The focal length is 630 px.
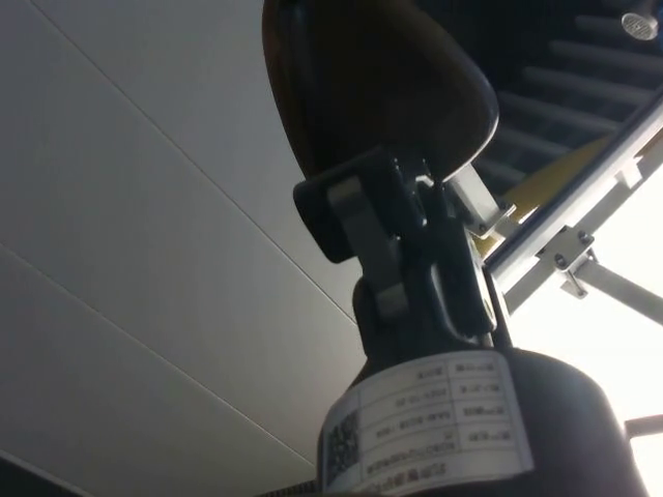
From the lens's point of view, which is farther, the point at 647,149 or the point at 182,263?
the point at 647,149

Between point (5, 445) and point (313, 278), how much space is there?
0.885 meters

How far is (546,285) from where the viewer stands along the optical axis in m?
1.835

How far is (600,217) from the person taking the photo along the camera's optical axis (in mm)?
1870

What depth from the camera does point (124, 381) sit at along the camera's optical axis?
164.8 cm

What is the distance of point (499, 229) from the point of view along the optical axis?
2.085 meters

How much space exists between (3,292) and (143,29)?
663 millimetres

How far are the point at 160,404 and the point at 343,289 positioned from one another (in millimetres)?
591

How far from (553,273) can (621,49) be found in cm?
118.9

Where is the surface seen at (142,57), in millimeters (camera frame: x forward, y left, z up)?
(1322, 397, 421)

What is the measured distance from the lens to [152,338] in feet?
5.325

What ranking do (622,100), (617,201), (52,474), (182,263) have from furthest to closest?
(622,100), (617,201), (52,474), (182,263)

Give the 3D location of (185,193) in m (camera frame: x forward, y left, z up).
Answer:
(1.487, 0.347, 0.157)

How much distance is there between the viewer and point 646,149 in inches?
75.81

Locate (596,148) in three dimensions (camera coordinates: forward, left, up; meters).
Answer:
(2.003, -0.828, 0.351)

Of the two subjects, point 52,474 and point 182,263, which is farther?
point 52,474

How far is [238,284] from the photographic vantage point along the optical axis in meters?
1.647

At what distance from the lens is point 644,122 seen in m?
1.797

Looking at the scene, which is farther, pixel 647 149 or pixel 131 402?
pixel 647 149

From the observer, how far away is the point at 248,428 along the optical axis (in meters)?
1.878

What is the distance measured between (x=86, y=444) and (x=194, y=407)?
0.948ft

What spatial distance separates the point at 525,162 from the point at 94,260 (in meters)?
1.676

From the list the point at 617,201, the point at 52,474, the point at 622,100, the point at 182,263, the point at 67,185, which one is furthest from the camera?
the point at 622,100
